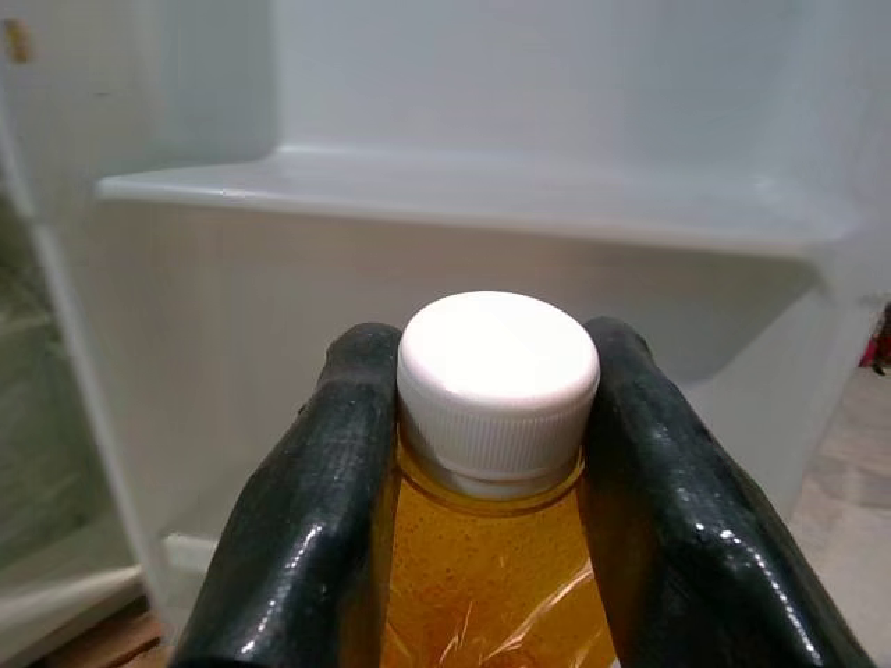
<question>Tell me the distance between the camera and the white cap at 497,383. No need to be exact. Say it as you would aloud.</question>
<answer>seven centimetres</answer>
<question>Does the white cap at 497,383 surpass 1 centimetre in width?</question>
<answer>yes</answer>
